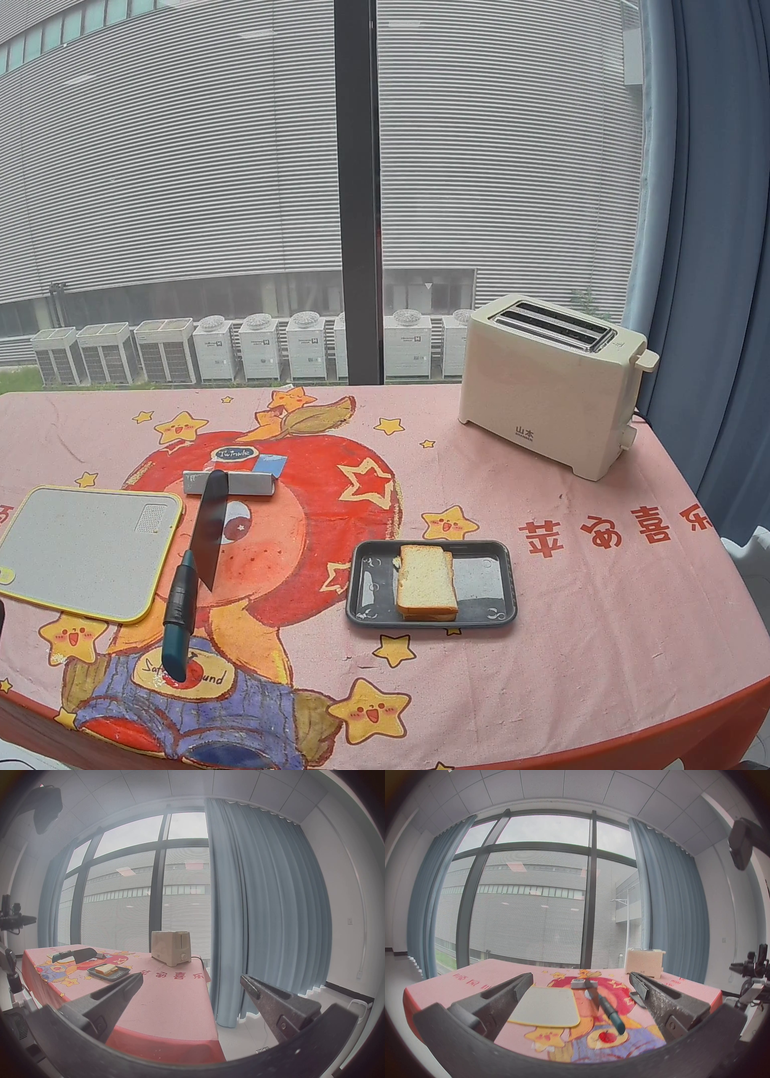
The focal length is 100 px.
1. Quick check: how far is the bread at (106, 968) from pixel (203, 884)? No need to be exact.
Approximately 104 cm.
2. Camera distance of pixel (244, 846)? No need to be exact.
Approximately 83 cm.
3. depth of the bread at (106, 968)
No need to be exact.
Approximately 30 cm.
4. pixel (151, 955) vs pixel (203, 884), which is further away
Pixel (203, 884).
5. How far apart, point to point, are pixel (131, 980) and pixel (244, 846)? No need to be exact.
Approximately 126 cm.
